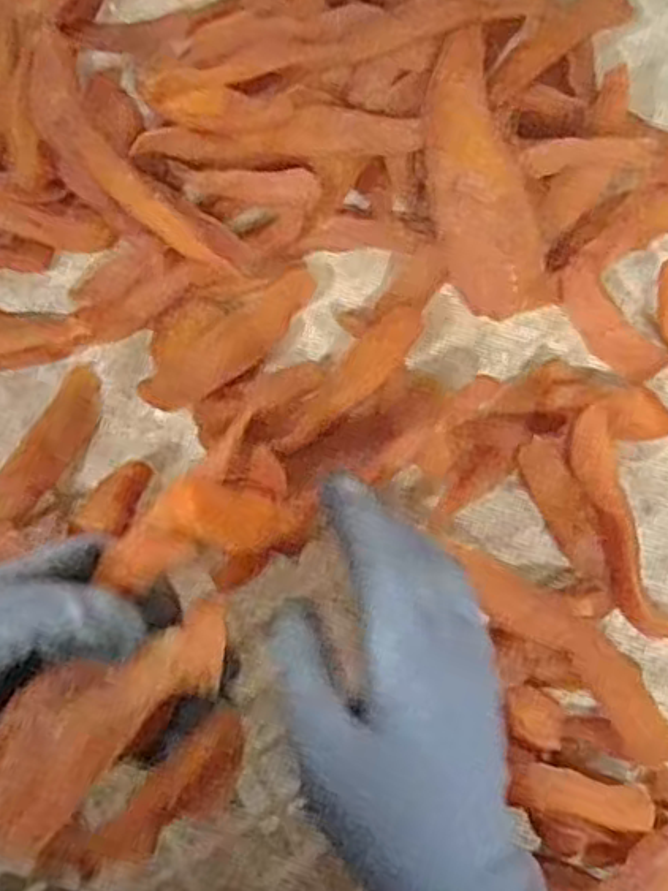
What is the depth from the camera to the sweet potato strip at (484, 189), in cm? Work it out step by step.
Edges: (447, 37), (529, 309)
Real size across the line of sight ~ 14.3 cm
Size in pixels = sqrt((529 - 447)**2 + (309 - 37)**2) = 284 px
Focal length ~ 920 px
Depth = focal length * real size / size in pixels = 920 * 14.3 / 284 = 46.3 cm
